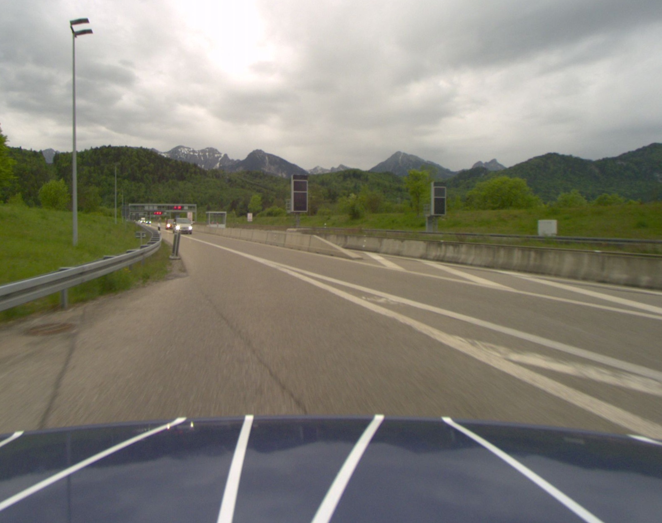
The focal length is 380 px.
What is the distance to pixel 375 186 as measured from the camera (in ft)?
229

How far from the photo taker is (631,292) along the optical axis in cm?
1162

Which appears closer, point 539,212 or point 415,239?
point 415,239

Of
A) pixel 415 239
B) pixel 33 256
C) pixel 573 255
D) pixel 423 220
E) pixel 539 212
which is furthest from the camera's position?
pixel 423 220

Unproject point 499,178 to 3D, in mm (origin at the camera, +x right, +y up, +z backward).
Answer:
(21943, 11574, -57610)

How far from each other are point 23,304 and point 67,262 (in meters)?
8.11

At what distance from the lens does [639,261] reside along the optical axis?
12452 mm

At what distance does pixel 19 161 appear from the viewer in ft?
63.6

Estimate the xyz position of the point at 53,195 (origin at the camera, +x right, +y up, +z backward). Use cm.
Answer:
(-4569, 1059, -5471)

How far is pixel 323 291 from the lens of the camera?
906 cm

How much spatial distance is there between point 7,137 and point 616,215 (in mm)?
46349

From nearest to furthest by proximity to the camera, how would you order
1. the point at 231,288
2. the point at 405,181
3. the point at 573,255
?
the point at 231,288 → the point at 573,255 → the point at 405,181

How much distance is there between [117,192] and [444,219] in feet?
160

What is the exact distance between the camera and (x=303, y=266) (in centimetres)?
1401

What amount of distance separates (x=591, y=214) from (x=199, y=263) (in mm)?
37605

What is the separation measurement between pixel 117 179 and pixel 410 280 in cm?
5999

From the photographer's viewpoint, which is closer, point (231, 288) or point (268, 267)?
point (231, 288)

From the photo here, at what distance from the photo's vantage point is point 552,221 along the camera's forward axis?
35.0m

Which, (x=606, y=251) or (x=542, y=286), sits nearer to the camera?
(x=542, y=286)

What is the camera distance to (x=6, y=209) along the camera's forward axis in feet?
76.5

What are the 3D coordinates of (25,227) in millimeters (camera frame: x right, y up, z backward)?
(-17098, 1754, -18464)

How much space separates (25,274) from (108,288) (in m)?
2.78

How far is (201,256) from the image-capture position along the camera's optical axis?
16.8 metres
